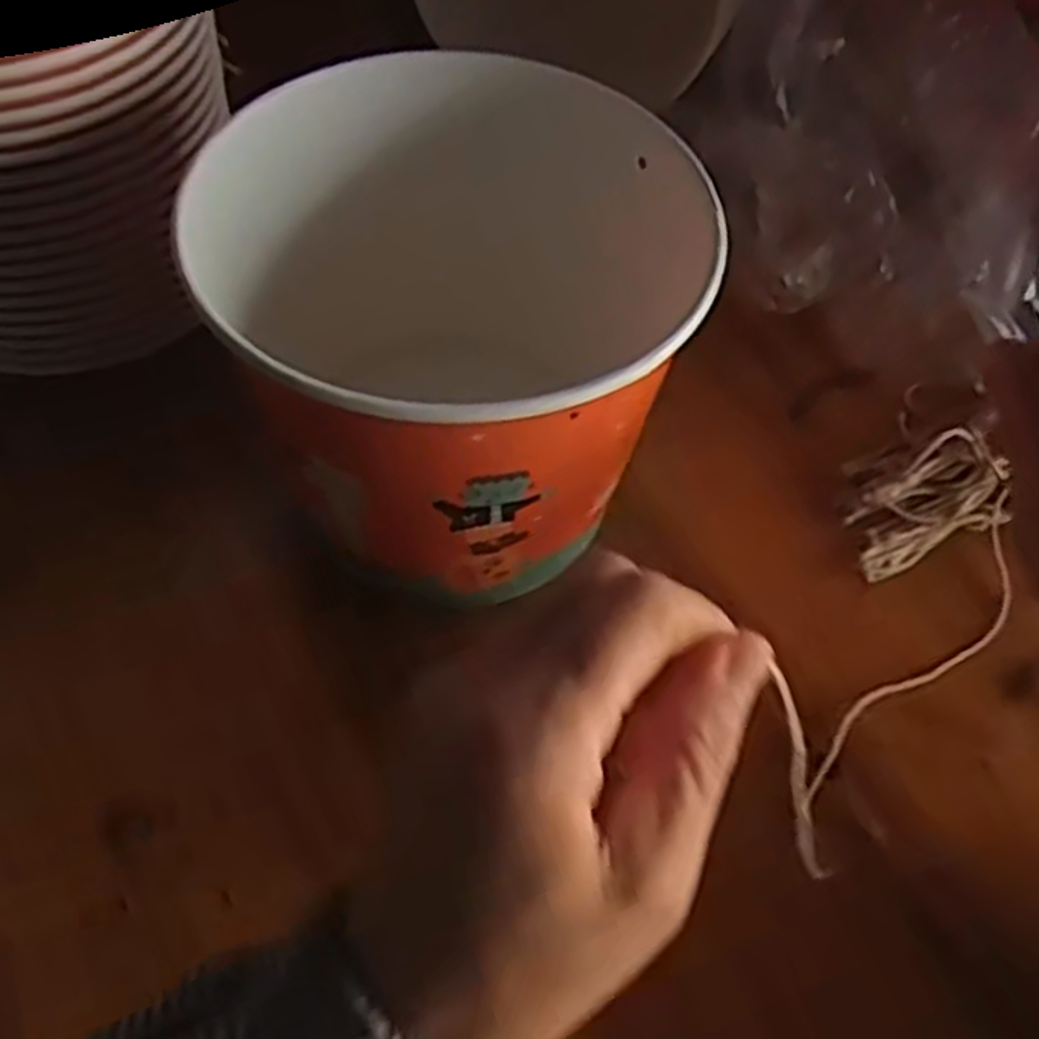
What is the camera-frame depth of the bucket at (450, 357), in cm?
36.6
